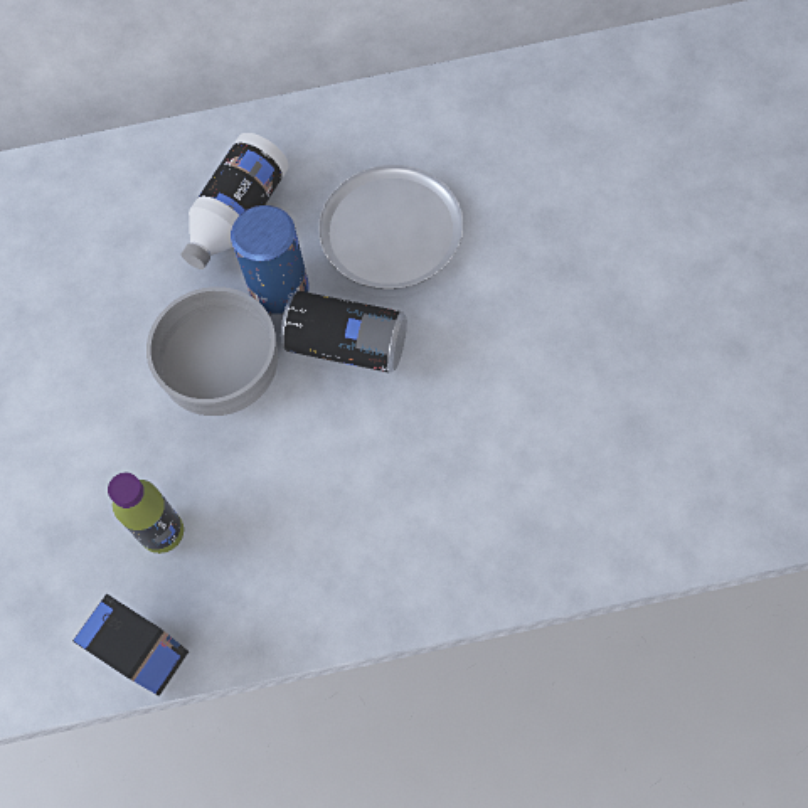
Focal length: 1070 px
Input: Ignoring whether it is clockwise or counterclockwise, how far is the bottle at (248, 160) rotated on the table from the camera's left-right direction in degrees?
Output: 63
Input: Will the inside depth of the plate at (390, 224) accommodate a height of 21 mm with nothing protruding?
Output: no
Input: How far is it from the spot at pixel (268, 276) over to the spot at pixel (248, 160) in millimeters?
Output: 165
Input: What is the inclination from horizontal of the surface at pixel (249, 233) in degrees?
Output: 0
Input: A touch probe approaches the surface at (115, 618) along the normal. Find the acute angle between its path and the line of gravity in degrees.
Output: 0
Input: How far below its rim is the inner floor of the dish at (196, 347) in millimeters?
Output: 39
